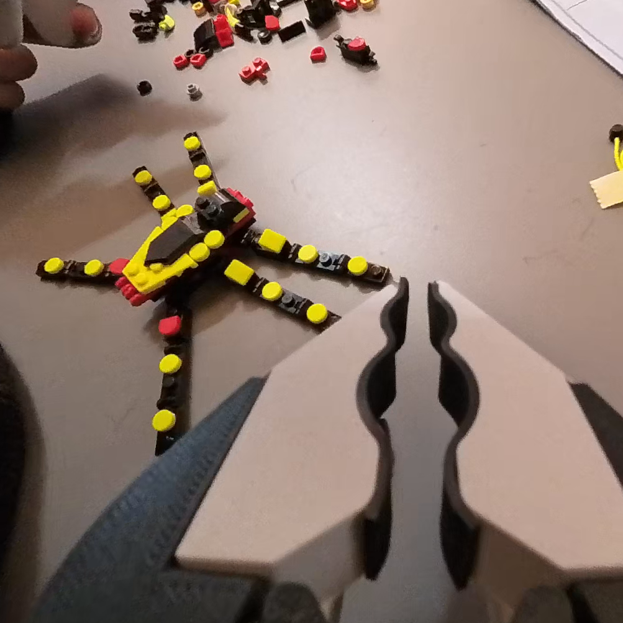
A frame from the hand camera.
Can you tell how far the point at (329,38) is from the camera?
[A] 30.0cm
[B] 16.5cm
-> [A]
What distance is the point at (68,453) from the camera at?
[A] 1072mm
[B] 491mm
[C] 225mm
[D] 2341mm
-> [C]
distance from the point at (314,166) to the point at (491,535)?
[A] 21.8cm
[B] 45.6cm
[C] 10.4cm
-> [A]
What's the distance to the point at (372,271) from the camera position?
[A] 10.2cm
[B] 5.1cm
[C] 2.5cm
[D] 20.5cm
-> [D]
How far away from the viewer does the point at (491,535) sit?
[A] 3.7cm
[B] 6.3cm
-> [B]
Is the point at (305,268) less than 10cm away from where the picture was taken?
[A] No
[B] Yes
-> [A]
